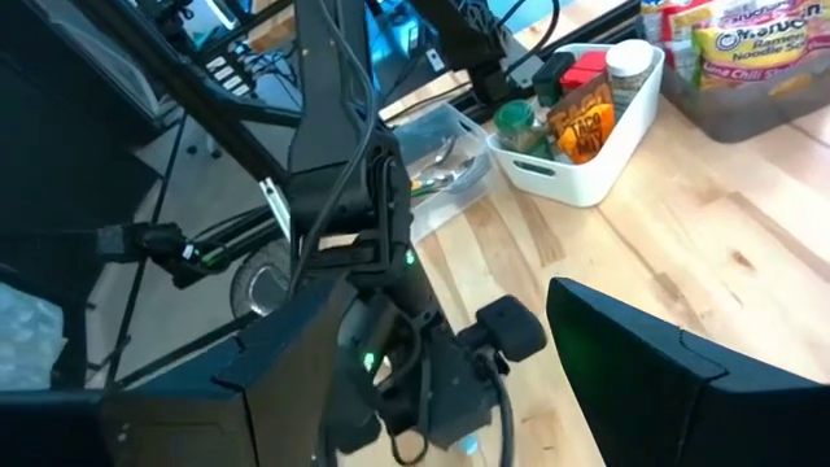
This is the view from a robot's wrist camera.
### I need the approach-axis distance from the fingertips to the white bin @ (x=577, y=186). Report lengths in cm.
35.6

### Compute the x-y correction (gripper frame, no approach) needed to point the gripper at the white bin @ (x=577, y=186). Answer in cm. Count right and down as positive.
(+17.0, +6.2)

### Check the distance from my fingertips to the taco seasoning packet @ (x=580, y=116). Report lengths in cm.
41.0

